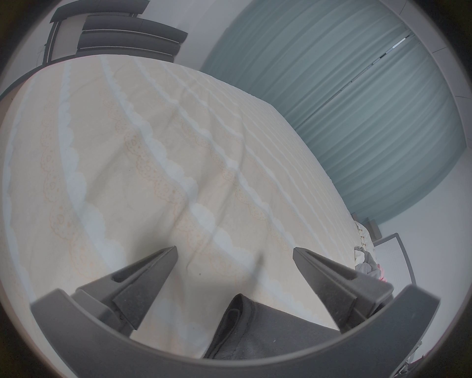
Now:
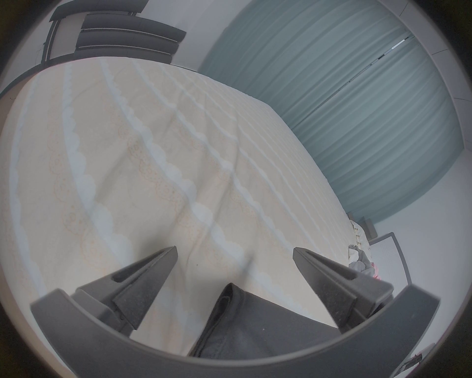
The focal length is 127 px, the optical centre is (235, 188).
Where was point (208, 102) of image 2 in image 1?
[212, 99]
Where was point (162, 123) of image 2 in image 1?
[163, 119]
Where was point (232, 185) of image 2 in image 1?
[238, 184]
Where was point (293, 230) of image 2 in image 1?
[302, 233]
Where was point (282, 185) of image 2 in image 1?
[289, 185]
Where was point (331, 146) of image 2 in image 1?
[335, 146]
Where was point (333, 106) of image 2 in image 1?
[337, 106]
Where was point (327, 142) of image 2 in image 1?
[330, 142]
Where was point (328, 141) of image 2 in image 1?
[332, 141]
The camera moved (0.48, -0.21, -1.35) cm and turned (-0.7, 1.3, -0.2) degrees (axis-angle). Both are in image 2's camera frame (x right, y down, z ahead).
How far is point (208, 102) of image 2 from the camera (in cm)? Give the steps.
In image 1: (212, 99)
Lens distortion: too large to triangulate
Depth by eye ≈ 26.3 cm
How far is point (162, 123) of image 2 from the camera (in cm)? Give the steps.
In image 1: (163, 119)
Lens distortion: too large to triangulate
Depth by eye ≈ 14.0 cm
